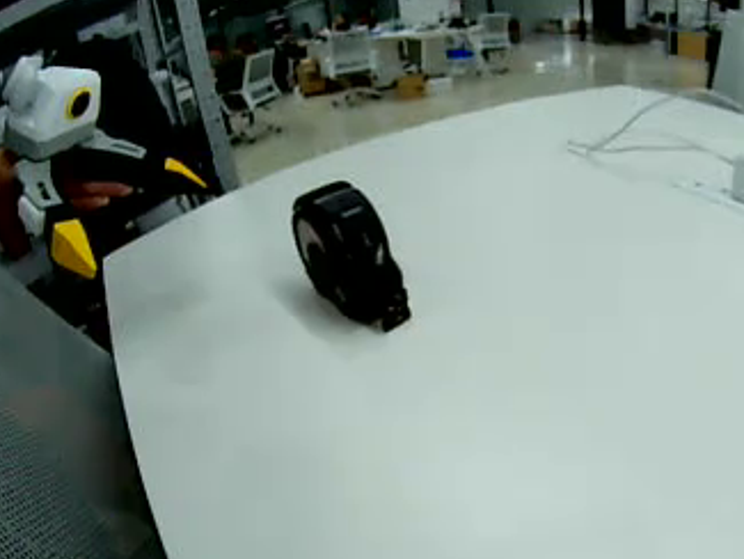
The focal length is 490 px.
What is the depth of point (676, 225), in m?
0.40
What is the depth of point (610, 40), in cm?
468.8
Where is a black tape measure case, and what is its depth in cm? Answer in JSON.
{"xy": [339, 234], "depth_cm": 29.8}
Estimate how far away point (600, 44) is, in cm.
466.8
